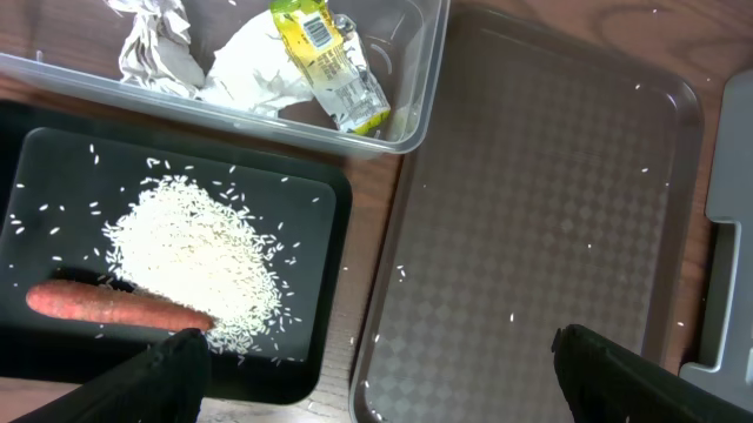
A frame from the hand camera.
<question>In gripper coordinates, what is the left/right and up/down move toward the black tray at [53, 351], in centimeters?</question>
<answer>Shift 25.4 cm left and 15.6 cm down.</answer>
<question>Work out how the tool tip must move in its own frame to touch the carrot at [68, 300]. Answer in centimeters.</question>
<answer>You'd move 23.0 cm left, 11.0 cm down and 15.2 cm forward.</answer>
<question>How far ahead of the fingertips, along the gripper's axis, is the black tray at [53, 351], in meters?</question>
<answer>About 0.145 m.</answer>
